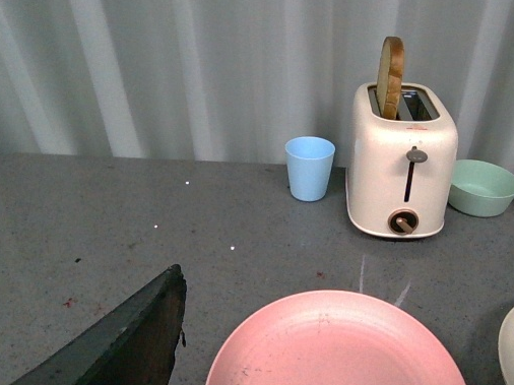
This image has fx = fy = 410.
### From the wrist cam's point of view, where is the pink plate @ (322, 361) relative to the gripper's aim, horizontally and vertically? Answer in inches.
Left: 0.0 inches, down: 10.9 inches

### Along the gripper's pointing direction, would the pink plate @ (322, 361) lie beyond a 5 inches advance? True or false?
True

